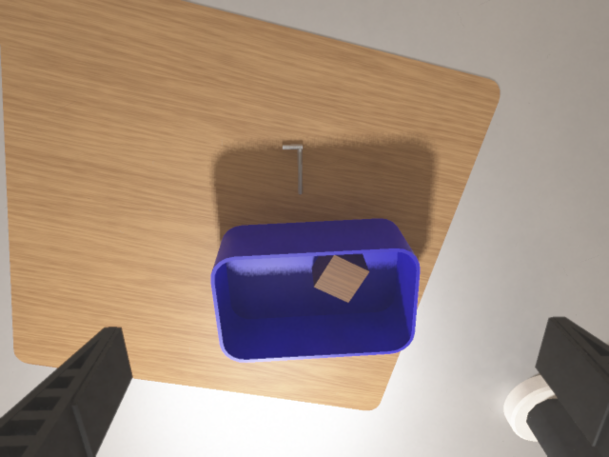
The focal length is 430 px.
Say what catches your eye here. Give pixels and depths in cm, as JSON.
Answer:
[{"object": "block", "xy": [340, 274], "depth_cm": 39.2}, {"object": "hex key", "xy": [300, 164], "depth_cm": 38.7}, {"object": "bin", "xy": [302, 313], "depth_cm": 45.2}]

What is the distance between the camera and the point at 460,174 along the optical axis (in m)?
0.402

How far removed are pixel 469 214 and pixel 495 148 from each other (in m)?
0.067

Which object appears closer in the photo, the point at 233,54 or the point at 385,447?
the point at 233,54

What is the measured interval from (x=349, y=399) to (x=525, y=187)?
0.307 m

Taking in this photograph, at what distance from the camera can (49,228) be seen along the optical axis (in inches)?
15.93

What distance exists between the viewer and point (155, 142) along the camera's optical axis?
377mm

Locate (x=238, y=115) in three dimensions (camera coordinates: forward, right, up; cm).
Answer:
(37.1, -5.8, 9.8)

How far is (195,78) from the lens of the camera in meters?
0.357

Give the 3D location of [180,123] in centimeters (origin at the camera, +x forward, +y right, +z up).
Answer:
(37.1, -10.8, 9.2)

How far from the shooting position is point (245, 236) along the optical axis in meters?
0.387

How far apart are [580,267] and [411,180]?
215 millimetres

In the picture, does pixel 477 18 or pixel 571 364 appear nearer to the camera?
pixel 571 364

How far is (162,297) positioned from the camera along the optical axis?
44.0cm

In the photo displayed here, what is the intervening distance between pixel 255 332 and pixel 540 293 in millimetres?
308

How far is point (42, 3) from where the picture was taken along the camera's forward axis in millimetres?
331

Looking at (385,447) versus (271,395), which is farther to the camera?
(385,447)

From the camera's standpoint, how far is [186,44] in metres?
0.347
